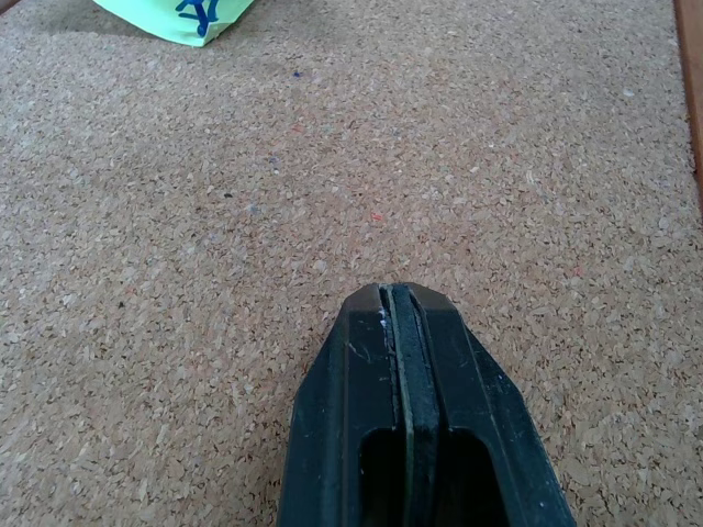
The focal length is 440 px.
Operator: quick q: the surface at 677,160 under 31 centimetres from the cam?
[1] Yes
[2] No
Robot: 1
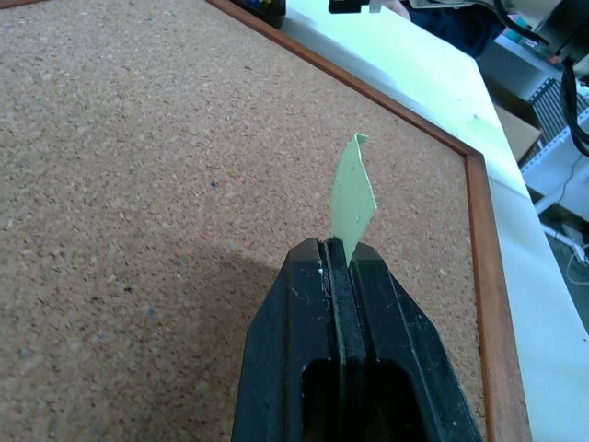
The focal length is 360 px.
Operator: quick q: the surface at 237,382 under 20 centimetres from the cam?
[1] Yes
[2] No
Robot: 1
